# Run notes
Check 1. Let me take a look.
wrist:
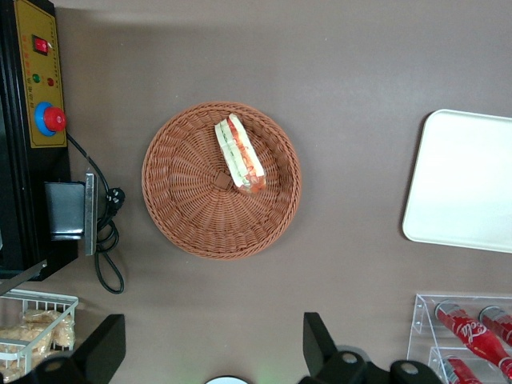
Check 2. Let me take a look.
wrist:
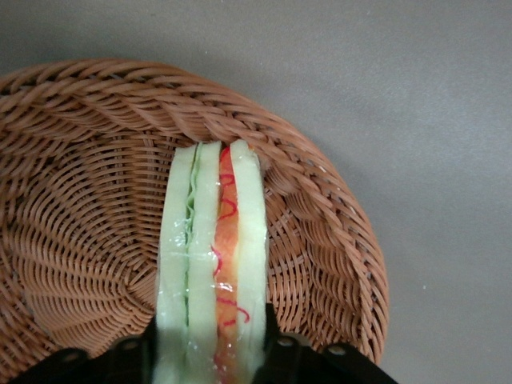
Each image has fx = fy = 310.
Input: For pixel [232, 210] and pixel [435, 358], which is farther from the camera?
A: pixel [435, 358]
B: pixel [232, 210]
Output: A: pixel [435, 358]
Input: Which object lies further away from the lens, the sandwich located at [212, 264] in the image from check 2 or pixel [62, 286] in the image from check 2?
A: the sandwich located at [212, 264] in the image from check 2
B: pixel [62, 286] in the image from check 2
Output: B: pixel [62, 286] in the image from check 2
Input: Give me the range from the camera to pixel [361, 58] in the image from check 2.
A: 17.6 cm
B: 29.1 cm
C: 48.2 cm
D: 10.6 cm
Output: A: 17.6 cm
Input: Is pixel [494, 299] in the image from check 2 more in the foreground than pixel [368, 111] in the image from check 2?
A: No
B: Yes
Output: A: No
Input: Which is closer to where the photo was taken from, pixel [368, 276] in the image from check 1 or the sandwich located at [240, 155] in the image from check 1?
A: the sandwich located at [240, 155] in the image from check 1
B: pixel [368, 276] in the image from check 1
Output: A: the sandwich located at [240, 155] in the image from check 1
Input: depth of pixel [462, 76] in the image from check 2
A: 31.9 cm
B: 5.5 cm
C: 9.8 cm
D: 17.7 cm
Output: D: 17.7 cm
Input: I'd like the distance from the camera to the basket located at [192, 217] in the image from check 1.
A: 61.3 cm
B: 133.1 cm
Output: A: 61.3 cm
